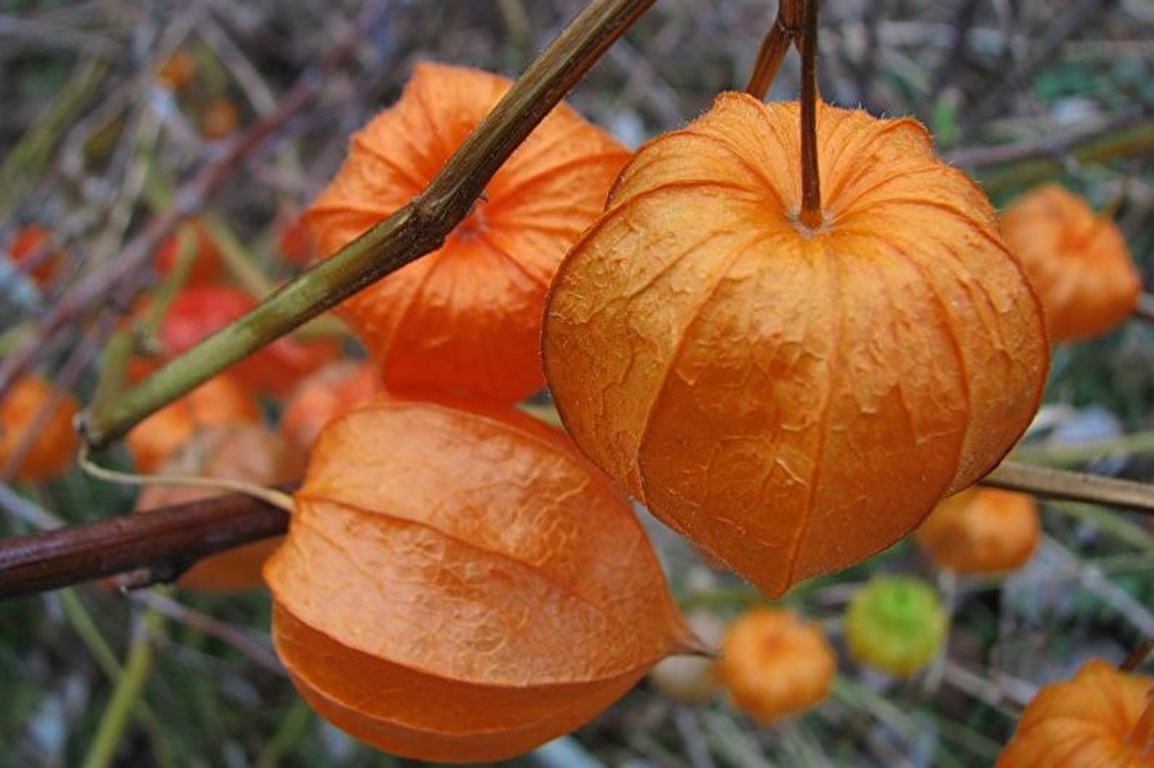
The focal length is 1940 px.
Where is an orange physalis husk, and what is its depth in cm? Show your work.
Position in the image: (791, 337)
Edge pixels: (547, 315), (1044, 359)
Apparent size = √((1044 − 547)² + (359 − 315)²) = 499 px
Actual size ≈ 4.8 cm
Depth = focal length × actual size / apparent size = 1940 × 4.8 / 499 = 18.7 cm
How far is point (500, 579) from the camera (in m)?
0.215
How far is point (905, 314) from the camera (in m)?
0.184
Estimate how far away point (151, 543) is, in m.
0.232
